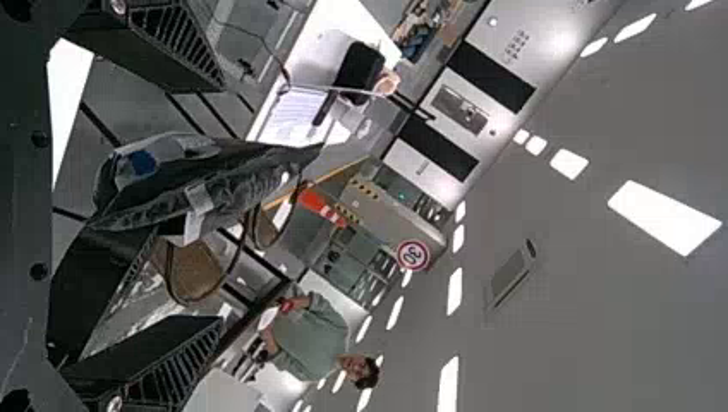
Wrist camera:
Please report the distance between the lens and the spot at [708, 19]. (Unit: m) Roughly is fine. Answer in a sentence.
It's about 4.0m away.
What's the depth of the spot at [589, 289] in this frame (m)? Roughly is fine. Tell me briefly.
2.8m from the camera.
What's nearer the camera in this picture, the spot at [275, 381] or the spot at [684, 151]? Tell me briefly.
Going with the spot at [684, 151].
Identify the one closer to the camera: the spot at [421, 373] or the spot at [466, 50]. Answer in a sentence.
I'd say the spot at [421, 373].
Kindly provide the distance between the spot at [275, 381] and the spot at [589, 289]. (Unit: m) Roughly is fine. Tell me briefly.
7.7m or so.
